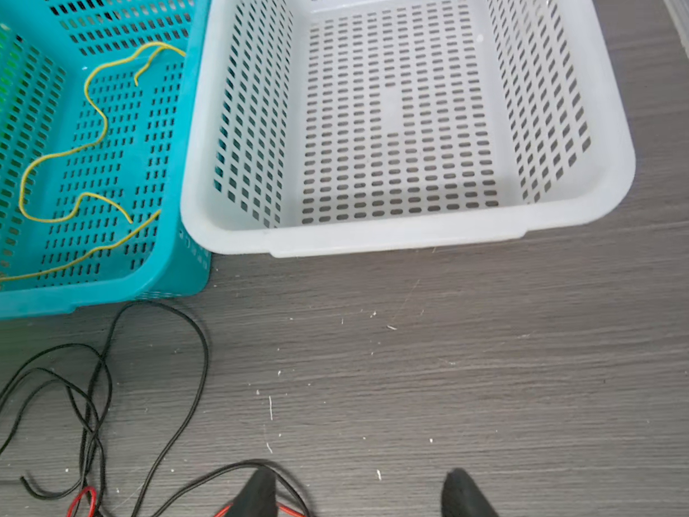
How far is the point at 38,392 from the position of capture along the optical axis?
1.100ft

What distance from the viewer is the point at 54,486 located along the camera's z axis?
0.993 ft

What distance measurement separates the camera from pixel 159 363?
322 millimetres

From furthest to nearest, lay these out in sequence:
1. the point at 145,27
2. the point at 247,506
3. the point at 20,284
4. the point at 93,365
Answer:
the point at 145,27 > the point at 20,284 > the point at 93,365 > the point at 247,506

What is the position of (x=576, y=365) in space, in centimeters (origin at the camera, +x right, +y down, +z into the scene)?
(16.5, 7.1, 25.5)

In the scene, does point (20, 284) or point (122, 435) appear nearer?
point (122, 435)

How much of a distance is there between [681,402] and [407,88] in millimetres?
318

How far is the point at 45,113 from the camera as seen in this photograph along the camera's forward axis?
0.429 m

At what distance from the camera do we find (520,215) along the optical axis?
193 mm

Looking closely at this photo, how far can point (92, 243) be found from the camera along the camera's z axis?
0.374 metres

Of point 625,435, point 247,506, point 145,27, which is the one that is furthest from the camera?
point 145,27

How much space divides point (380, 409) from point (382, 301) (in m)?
0.077

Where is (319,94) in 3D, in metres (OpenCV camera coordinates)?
(-0.024, -0.152, 0.383)

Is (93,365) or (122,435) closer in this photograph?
(122,435)

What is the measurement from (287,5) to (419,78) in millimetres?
155

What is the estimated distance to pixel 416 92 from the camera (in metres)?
0.359

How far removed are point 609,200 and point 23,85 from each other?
0.542m

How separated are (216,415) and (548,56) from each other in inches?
13.76

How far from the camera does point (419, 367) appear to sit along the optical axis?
27.7 centimetres

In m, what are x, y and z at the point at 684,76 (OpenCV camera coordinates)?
(0.300, -0.149, 0.319)

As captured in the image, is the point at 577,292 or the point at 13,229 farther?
the point at 13,229

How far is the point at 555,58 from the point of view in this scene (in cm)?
25.2

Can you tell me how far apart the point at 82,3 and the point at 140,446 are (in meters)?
0.416
